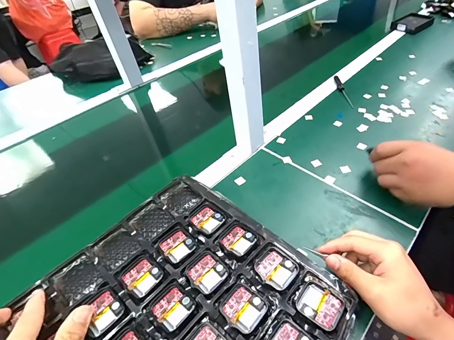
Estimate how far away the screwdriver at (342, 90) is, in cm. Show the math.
Edges: (335, 75), (351, 108)
Physical size parallel to the image plane ≈ 8.9 cm
Apparent size = √((351 - 335)² + (108 - 75)²) = 37 px
Focal length ≈ 270 px
Distance = focal length × physical size / apparent size = 270 × 8.9 / 37 = 64.9 cm
